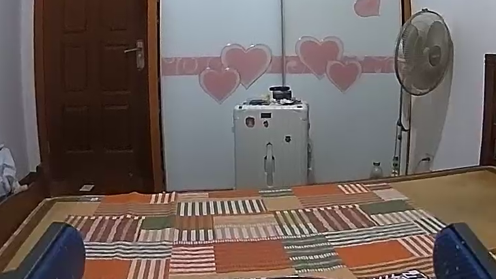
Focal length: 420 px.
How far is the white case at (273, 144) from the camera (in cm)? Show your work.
True size ≈ 35.8 cm
Edges: (234, 146), (308, 144)
Apparent size = √((308 − 234)² + (146 − 144)²) = 74 px
Distance = focal length × true size ÷ apparent size = 420 × 35.8 ÷ 74 = 203.2 cm
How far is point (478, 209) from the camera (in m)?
1.24
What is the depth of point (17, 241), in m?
1.01
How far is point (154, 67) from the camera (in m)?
2.23
